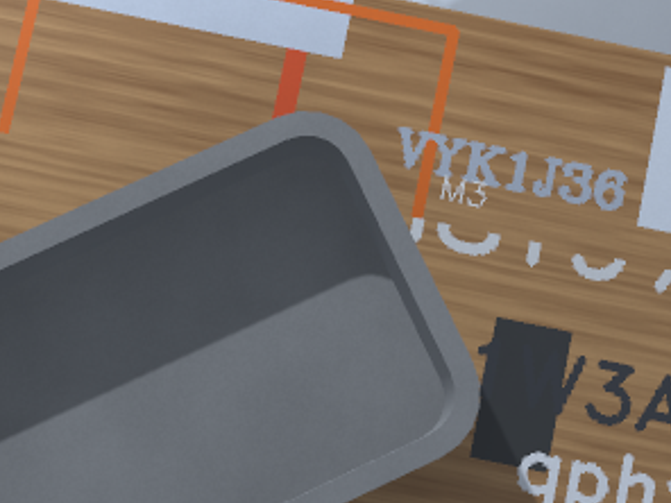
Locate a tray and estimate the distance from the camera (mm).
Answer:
(173,374), 286 mm

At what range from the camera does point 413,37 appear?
30.6 cm

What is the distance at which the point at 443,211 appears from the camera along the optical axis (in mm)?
299

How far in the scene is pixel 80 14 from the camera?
0.304 metres

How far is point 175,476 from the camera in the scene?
11.09 inches

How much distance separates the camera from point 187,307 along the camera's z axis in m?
0.289

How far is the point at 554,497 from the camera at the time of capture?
0.288m
